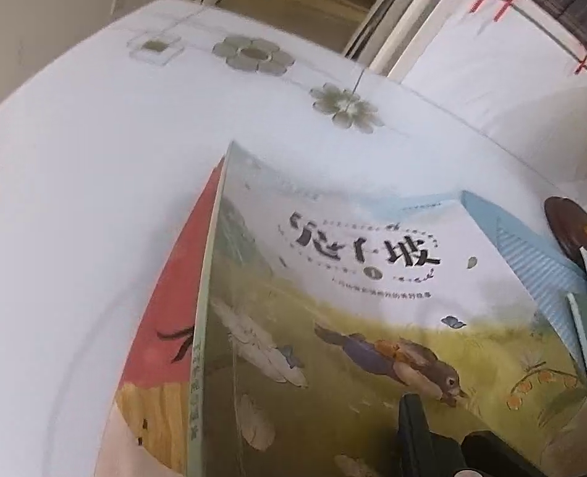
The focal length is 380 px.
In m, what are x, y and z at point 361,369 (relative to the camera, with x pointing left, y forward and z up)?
(-0.024, 0.133, -0.048)

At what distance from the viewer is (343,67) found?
0.409 m

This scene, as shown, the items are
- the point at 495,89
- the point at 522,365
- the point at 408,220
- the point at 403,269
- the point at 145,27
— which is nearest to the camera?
the point at 522,365

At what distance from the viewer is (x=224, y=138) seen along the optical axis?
0.269 m

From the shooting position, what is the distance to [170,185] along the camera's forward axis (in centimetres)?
22.7

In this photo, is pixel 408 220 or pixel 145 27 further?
pixel 145 27

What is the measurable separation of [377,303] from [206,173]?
0.141 meters

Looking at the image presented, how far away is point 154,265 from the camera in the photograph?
19.2 centimetres

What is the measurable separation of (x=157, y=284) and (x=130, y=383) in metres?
0.050

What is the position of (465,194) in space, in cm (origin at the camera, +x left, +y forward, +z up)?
(-15.7, 32.8, 4.5)

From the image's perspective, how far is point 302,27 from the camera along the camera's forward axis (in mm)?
2300

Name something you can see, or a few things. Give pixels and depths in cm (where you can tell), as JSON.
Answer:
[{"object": "white table", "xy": [0, 268]}, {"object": "red book", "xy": [155, 379], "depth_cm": 15.1}]

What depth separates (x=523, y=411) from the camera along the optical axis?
0.114m

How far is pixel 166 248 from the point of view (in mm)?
201

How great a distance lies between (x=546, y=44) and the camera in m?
0.328

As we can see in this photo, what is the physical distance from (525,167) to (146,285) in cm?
48.8

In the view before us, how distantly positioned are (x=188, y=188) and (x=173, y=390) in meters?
0.125

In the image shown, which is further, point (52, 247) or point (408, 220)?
point (408, 220)
